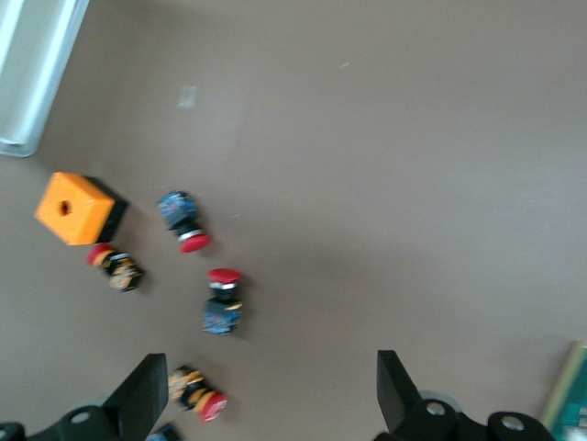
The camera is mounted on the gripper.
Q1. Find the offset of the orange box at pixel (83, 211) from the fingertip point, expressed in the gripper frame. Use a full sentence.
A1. Along the gripper's own axes, the orange box at pixel (83, 211) is offset from the fingertips by 10.6 inches to the left, 2.1 inches up and 12.0 inches forward.

